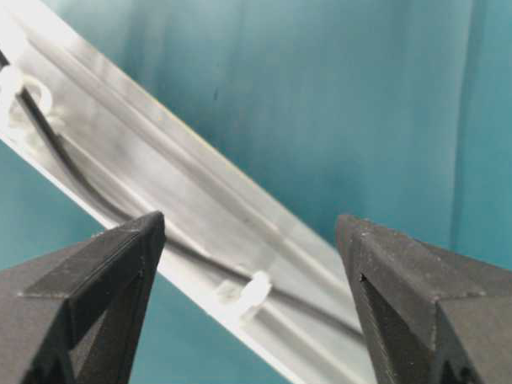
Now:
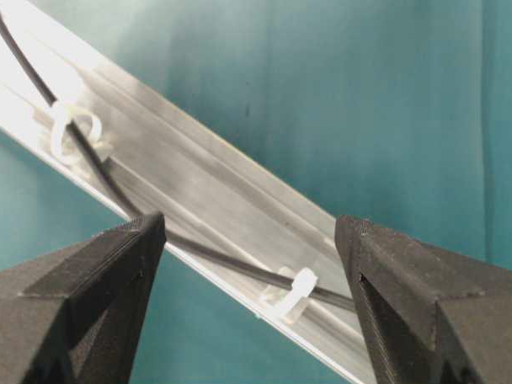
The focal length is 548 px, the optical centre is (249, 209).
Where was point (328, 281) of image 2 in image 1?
[284, 284]
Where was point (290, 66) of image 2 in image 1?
[262, 50]
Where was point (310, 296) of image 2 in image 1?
[265, 299]
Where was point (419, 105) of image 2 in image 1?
[391, 105]
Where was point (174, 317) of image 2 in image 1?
hidden
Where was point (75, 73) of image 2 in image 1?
[25, 35]
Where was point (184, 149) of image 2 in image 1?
[141, 131]
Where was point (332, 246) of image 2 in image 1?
[292, 247]
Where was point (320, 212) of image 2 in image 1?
[282, 211]
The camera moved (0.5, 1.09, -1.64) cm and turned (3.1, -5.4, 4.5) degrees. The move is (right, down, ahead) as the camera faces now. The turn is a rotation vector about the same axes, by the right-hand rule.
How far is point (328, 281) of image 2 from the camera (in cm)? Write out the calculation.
In image 1: (284, 284)
Lens distortion: small
With the camera's turn undone = (284, 284) rotated by (-3.1, 5.4, -4.5) degrees = (344, 310)
Parallax in y = 310 - 281 = 29 px
Pixels from centre = 310 - 209 = 101 px
Depth = (focal length * move down - pixels from centre * move ahead) / parallax = (548 * 1.09 - 101 * (-1.64)) / 29 = (597.32 - (-165.64)) / 29 = 762.96 / 29 = 26.3 cm
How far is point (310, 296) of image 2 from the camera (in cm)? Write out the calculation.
In image 1: (265, 299)
Lens distortion: small
With the camera's turn undone = (265, 299) rotated by (-3.1, 5.4, -4.5) degrees = (326, 327)
Parallax in y = 327 - 296 = 31 px
Pixels from centre = 327 - 209 = 118 px
Depth = (focal length * move down - pixels from centre * move ahead) / parallax = (548 * 1.09 - 118 * (-1.64)) / 31 = (597.32 - (-193.52)) / 31 = 790.84 / 31 = 25.5 cm
